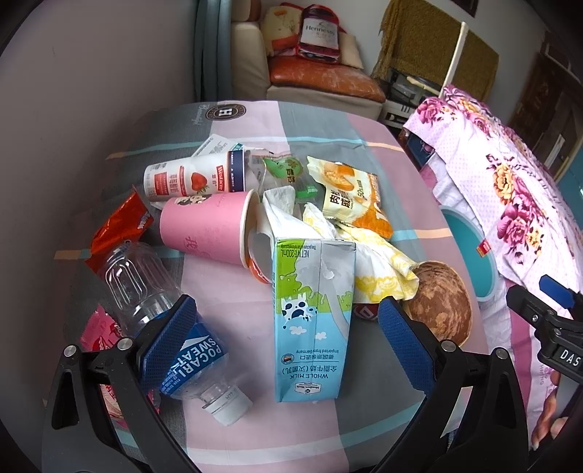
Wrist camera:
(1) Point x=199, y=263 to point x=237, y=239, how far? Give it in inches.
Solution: about 2.8 in
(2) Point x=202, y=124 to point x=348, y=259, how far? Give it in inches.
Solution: about 14.8 in
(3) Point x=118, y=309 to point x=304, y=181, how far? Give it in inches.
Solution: about 9.3 in
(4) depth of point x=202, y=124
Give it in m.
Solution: about 0.362 m
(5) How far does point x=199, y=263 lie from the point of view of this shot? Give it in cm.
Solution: about 21.5 cm
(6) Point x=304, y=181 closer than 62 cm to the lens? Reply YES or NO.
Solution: YES
